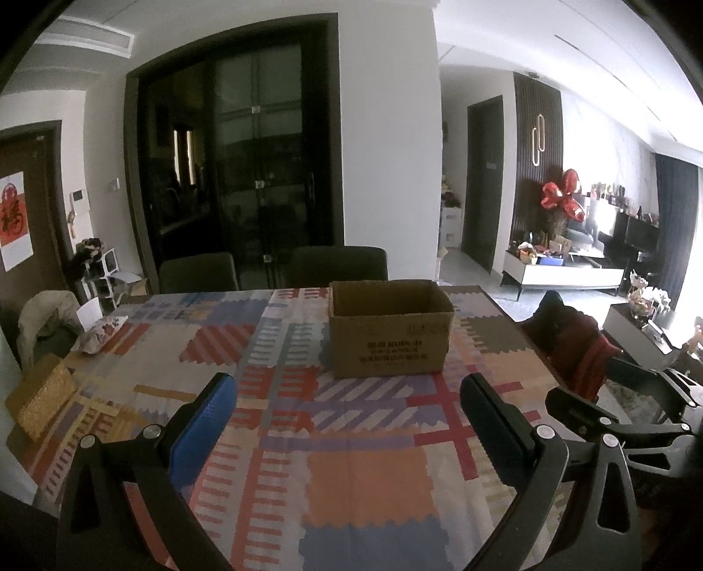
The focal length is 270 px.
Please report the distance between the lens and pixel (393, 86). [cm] 119.3
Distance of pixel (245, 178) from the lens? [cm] 153.9
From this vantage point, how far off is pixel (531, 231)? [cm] 232.8
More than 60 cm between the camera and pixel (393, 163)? Yes.
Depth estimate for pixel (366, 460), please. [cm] 37.1
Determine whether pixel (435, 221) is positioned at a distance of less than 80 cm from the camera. No.
